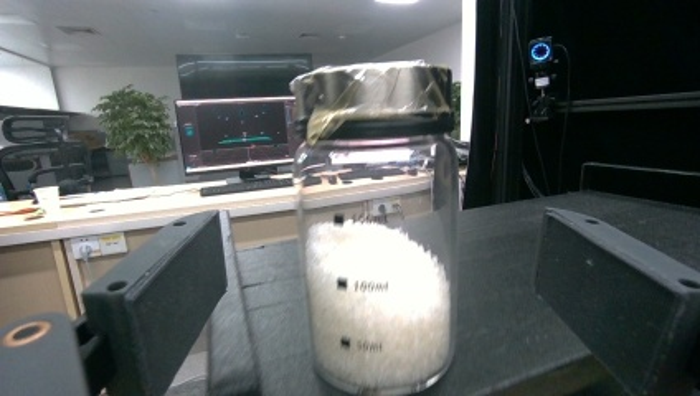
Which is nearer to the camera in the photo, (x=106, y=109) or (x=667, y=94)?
(x=667, y=94)

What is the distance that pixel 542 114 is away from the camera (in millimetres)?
1034

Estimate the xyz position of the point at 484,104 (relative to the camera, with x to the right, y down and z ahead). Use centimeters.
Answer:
(44.2, -30.8, 117.4)

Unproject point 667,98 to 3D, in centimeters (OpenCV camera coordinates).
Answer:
(72.5, -22.9, 81.2)

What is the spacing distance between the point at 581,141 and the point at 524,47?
12.93 inches

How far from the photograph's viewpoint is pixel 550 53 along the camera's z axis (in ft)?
3.263

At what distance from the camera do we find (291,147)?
5.416ft

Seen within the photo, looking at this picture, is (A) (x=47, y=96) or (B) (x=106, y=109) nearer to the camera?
(B) (x=106, y=109)

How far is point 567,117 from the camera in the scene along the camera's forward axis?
1030 millimetres

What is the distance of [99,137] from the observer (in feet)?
14.235

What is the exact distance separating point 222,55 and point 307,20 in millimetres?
1216

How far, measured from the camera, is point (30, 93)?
13.582 ft

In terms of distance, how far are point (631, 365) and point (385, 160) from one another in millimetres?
81

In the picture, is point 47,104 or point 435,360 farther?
point 47,104

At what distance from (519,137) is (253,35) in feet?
14.240

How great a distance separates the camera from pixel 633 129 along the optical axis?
89.4cm

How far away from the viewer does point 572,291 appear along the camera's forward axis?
9.5 cm

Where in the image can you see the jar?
(375, 248)
